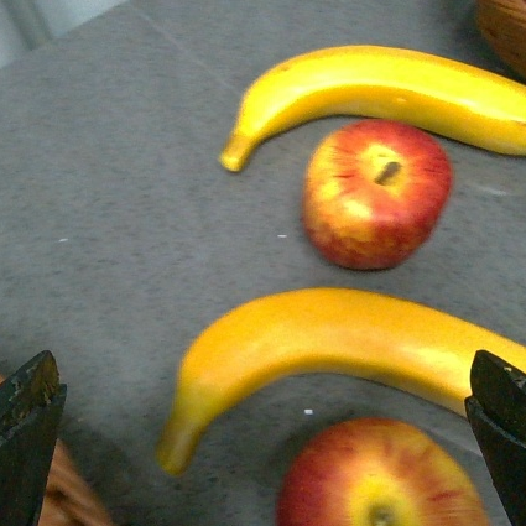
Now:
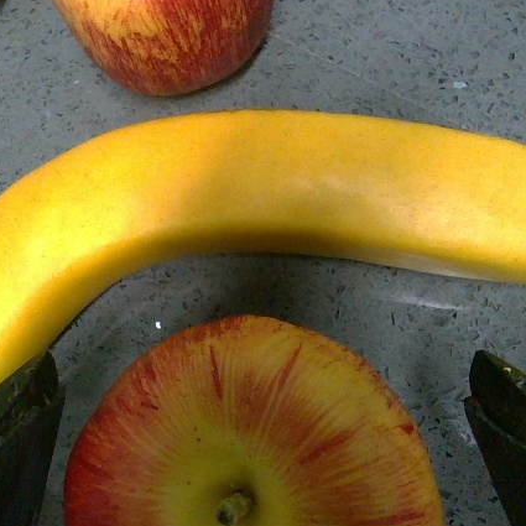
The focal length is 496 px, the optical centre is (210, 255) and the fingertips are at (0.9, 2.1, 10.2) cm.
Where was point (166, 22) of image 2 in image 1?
[374, 239]
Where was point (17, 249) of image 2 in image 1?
[254, 338]
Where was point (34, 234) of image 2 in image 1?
[266, 333]
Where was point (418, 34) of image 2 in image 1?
[519, 275]
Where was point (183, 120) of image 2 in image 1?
[370, 295]
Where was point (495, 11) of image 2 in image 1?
out of view
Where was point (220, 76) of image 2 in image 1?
[386, 266]
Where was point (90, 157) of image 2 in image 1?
[312, 300]
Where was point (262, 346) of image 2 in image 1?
[412, 438]
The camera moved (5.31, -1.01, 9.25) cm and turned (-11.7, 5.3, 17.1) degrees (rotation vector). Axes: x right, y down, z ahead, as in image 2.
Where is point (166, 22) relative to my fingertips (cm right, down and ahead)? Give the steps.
In image 1: (374, 239)
Lens distortion: small
Corrected for the turn = (374, 239) rotated by (11.7, -5.3, -17.1) degrees = (303, 97)
Shift in x = 303 - 166 = 137 px
Pixels from centre = 303 - 210 = 93 px
Depth = (focal length · move right - pixels from centre · move ahead) / shift = (496 · 5.31 - 93 · 9.25) / 137 = (2633.76 - 860.25) / 137 = 1773.51 / 137 = 12.9 cm
Right of the camera = (x - centre x) · depth / focal length = (166 - 210) · 12.9 / 496 = -1.1 cm
Down from the camera = (y - centre y) · depth / focal length = (22 - 255) · 12.9 / 496 = -6.1 cm
From the fingertips = (right, down, depth) - fingertips = (-1.1, -6.1, 12.9) - (0.9, 2.1, 10.2) = (-2.0, -8.2, 2.7) cm
Between the fingers? no
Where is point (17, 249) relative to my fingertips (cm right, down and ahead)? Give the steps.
In image 1: (254, 338)
Lens distortion: small
Corrected for the turn = (254, 338) rotated by (11.7, -5.3, -17.1) degrees = (215, 228)
Shift in x = 215 - 17 = 198 px
Pixels from centre = 215 - 210 = 5 px
Depth = (focal length · move right - pixels from centre · move ahead) / shift = (496 · 5.31 - 5 · 9.25) / 198 = (2633.76 - 46.25) / 198 = 2587.51 / 198 = 13.1 cm
Right of the camera = (x - centre x) · depth / focal length = (17 - 210) · 13.1 / 496 = -5.1 cm
Down from the camera = (y - centre y) · depth / focal length = (249 - 255) · 13.1 / 496 = -0.2 cm
From the fingertips = (right, down, depth) - fingertips = (-5.1, -0.2, 13.1) - (0.9, 2.1, 10.2) = (-6.0, -2.3, 2.9) cm
Between the fingers? no
